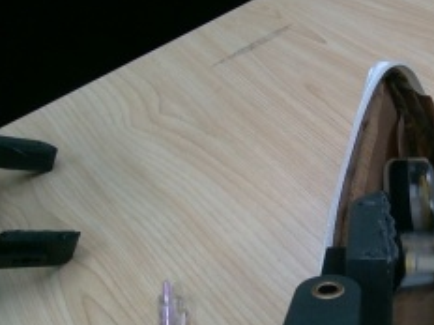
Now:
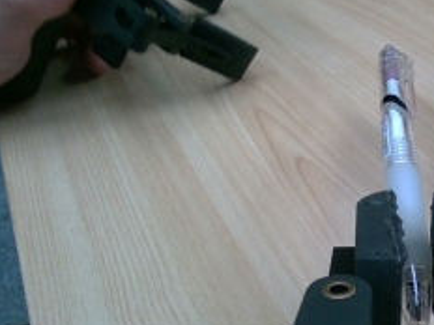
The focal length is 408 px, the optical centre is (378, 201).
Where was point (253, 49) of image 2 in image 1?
[74, 234]
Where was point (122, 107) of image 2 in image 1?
out of view
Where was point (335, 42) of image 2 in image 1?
[164, 194]
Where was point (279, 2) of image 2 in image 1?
[115, 145]
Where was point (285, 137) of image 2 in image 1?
out of view
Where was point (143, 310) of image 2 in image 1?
out of view
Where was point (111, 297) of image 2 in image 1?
out of view
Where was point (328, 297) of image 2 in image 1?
on the gripper
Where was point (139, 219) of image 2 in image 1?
out of view
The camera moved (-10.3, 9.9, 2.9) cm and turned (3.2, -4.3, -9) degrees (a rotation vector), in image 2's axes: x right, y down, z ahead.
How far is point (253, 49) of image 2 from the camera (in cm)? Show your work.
In image 1: (74, 234)
Lens distortion: small
Without the rotation = (74, 234) rotated by (-3.2, 4.3, 9) degrees = (115, 211)
Shift in y = 211 − 49 = 162 px
Pixels from centre = 211 − 201 = 10 px
Depth = (focal length × move down − pixels from centre × move ahead) ÷ shift = (408 × 9.9 − 10 × 2.9) ÷ 162 = (4039.2 − 29) ÷ 162 = 4010.2 ÷ 162 = 24.8 cm
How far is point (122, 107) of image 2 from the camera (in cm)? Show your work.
In image 1: out of view, so can't triangulate
Depth ≈ 23.9 cm
